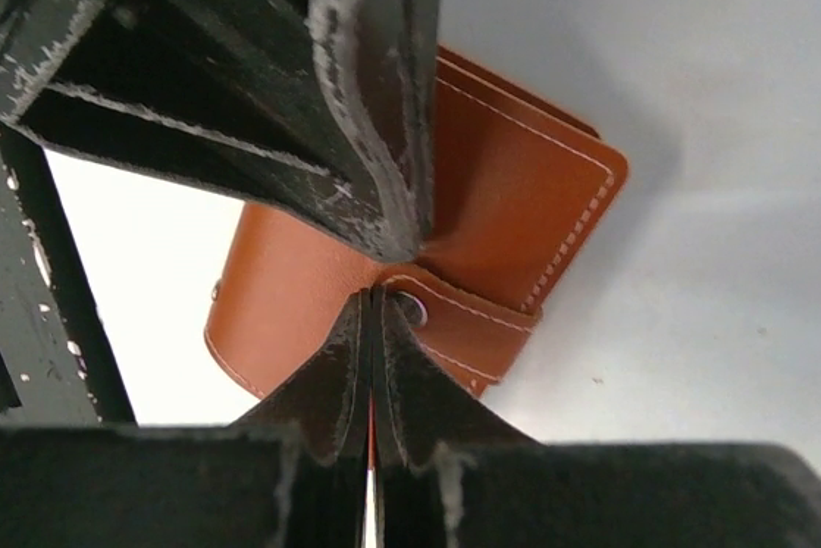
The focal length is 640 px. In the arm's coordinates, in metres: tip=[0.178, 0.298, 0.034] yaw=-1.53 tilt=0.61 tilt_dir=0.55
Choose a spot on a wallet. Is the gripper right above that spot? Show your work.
Wallet: at (530, 175)
Going straight down, the gripper lands at: (402, 264)
Offset right in the image: about 0.033 m
Offset up in the image: about 0.035 m
Image right, in the arm's axes = (cos(yaw), sin(yaw)) = (cos(-1.53), sin(-1.53)) = (0.041, -0.999)
Image up, in the arm's axes = (-sin(yaw), cos(yaw)) = (0.999, 0.041)
Move = offset right * image right + offset up * image up = 0.033 * (0.041, -0.999) + 0.035 * (0.999, 0.041) = (0.036, -0.032) m
Target = tip + move = (0.178, 0.298) + (0.036, -0.032) = (0.214, 0.266) m
Length of the move = sqrt(0.036^2 + (-0.032)^2) = 0.048 m
Lined up (within 0.02 m)? 0.048 >= 0.02, so no
